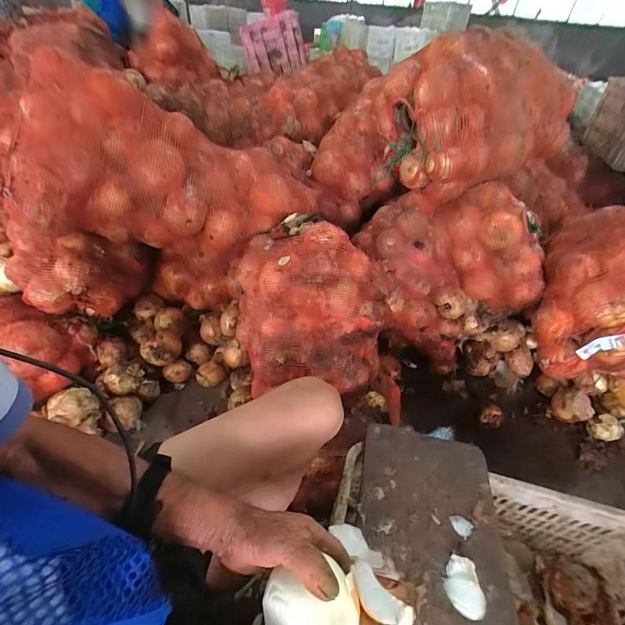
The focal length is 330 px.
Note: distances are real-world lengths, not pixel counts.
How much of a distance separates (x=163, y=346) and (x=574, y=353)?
94.7cm

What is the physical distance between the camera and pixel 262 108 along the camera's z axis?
1197 mm

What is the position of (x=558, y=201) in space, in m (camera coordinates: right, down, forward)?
(0.918, -0.413, 1.231)

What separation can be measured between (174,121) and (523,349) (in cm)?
113.6

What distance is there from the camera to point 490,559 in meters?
0.435

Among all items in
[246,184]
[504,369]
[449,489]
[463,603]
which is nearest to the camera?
[463,603]

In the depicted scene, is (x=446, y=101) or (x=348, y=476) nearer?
(x=348, y=476)

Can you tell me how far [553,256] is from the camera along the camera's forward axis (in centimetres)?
79.9

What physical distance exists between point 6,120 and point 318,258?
0.868m

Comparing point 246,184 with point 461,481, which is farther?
point 246,184

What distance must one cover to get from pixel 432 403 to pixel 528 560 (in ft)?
1.320

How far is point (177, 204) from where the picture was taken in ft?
2.284

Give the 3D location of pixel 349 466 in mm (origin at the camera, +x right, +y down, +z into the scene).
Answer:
(59, 248, 530)

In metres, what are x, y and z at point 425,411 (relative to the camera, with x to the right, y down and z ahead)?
(0.326, 0.285, 0.951)

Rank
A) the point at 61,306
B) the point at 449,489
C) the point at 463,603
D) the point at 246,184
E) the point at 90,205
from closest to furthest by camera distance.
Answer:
the point at 463,603 → the point at 449,489 → the point at 90,205 → the point at 61,306 → the point at 246,184

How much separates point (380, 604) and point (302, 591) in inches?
3.87

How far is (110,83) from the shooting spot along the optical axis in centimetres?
64.7

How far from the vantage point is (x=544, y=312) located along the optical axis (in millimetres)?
737

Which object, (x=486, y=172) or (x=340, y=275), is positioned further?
(x=486, y=172)

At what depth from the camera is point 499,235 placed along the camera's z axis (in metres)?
0.771

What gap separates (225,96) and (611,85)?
1646mm

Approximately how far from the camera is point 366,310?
0.691 meters

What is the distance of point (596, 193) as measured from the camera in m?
1.439
